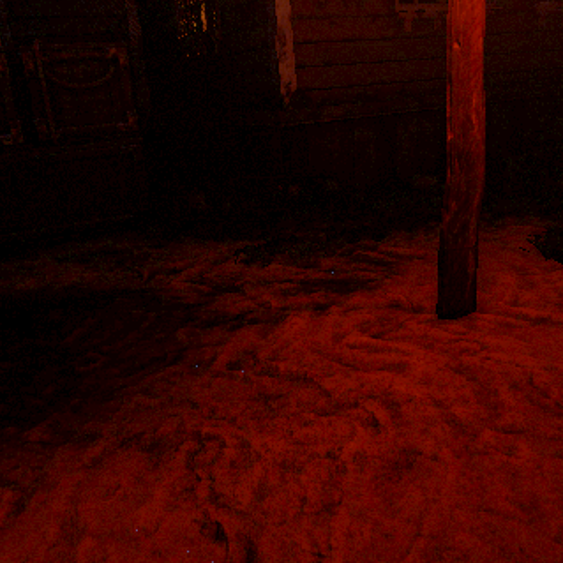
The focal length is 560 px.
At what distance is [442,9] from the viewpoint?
233 inches

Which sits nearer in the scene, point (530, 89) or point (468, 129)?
point (468, 129)

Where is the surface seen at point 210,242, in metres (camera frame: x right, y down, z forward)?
(-0.62, -0.34, 4.93)

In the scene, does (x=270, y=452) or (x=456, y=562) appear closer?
(x=456, y=562)

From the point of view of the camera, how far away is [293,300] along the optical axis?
3487 millimetres

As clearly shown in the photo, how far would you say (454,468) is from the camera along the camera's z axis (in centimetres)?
188

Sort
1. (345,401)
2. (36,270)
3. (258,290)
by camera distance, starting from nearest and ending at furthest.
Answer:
(345,401) < (258,290) < (36,270)

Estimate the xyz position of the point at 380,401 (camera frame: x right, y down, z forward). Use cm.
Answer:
(41, 50, 234)

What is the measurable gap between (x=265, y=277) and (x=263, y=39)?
277 centimetres

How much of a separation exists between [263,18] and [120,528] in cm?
494

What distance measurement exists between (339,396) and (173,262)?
2495 millimetres

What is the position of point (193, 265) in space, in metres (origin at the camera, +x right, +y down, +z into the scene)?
(-0.68, -0.12, 4.31)

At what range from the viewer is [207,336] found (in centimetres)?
306

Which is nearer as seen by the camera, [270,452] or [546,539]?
[546,539]

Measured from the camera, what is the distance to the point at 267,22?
17.7ft

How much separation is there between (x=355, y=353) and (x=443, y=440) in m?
0.79

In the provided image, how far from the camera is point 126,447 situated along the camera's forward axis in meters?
2.14

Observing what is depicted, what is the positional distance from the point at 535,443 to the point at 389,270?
2.06 meters

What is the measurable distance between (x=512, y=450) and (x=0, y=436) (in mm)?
1963

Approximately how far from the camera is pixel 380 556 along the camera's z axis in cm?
157

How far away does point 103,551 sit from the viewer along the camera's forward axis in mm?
1646

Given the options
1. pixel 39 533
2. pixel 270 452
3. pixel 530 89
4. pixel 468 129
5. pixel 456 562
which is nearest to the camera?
pixel 456 562

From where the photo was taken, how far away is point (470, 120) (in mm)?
2707
